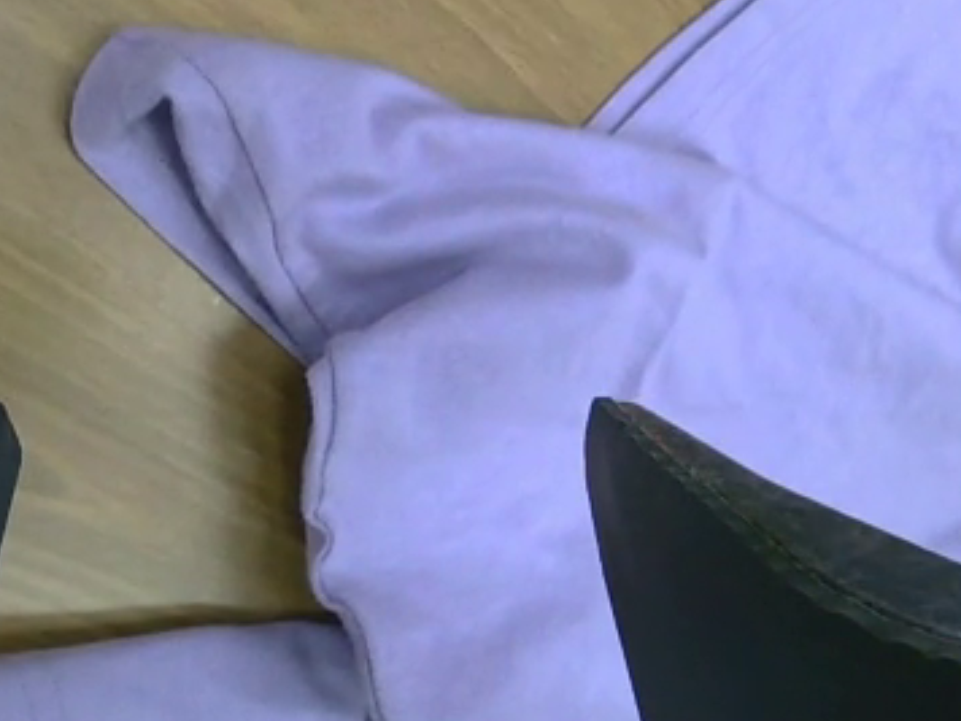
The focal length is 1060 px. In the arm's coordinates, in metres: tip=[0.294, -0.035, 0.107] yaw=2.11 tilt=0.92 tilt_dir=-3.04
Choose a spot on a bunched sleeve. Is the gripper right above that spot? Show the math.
Bunched sleeve: pixel (255, 171)
Going straight down, the gripper lands at: (100, 349)
Error right in the picture ~ 0.030 m
Error up in the picture ~ 0.039 m
Picture right, in the arm's axes = (cos(yaw), sin(yaw)) = (cos(2.11), sin(2.11)) = (-0.513, 0.858)
Picture up, in the arm's axes = (-sin(yaw), cos(yaw)) = (-0.858, -0.513)
Move = error right * picture right + error up * picture up = 0.030 * (-0.513, 0.858) + 0.039 * (-0.858, -0.513) = (-0.049, 0.006) m
Target = tip + move = (0.294, -0.035) + (-0.049, 0.006) = (0.245, -0.029) m
Length of the move = sqrt((-0.049)**2 + 0.006**2) = 0.049 m
Lined up (within 0.02 m)? 0.049 >= 0.02, so no
